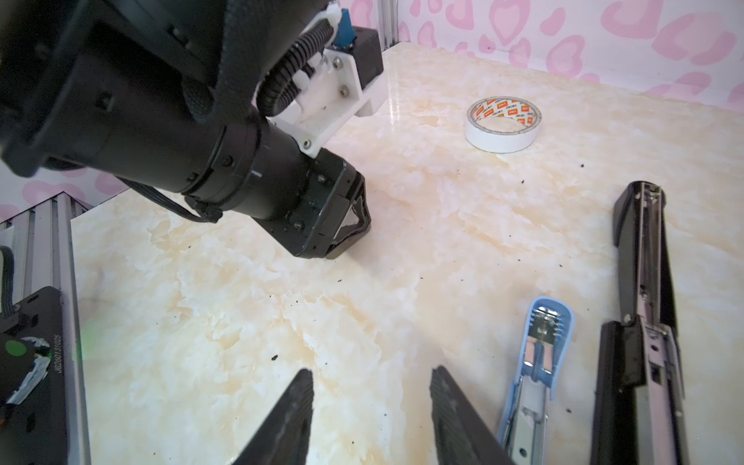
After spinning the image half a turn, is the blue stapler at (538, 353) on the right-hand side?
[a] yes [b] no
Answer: b
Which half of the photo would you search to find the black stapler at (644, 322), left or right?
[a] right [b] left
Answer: a
